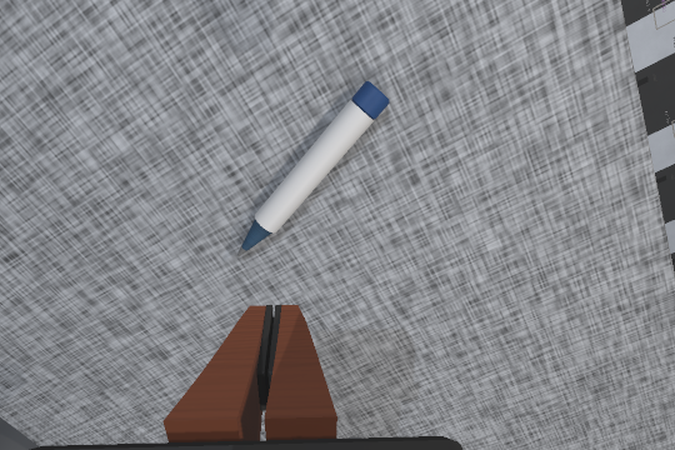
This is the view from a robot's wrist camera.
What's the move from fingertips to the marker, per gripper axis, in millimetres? 16 mm right, then 18 mm up, then 108 mm forward
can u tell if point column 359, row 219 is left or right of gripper right
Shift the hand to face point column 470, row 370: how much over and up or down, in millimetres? 136 mm right, then 151 mm down
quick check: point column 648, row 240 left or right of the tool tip right
